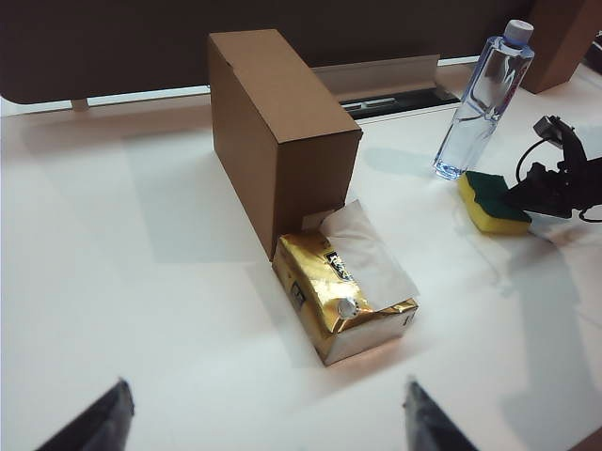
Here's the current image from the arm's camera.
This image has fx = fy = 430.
| the tissue pack at 343,326 forward distance from tips along the gripper's pointing direction (metres) | 0.24 |
| side shift to align with the tissue pack at 343,326 (metres; use signs: + is right) | +0.04 |
| distance from fingertips to the brown cardboard box at 285,140 (metres) | 0.32 |
